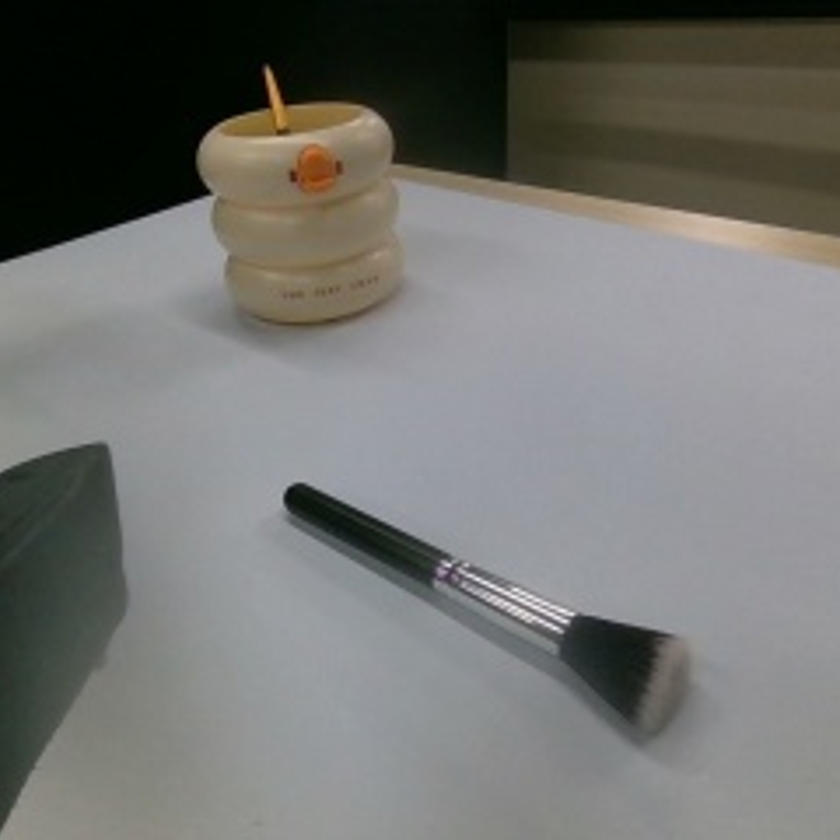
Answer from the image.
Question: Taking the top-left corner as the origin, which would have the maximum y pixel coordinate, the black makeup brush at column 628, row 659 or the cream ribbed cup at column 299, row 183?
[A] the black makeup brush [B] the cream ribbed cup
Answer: A

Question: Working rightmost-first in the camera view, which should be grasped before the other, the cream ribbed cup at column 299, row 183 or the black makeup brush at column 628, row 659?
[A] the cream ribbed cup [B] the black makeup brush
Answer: B

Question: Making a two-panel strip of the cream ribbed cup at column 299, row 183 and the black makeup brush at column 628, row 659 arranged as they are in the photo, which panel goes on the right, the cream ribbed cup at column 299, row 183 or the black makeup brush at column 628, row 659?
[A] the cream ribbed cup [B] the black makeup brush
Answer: B

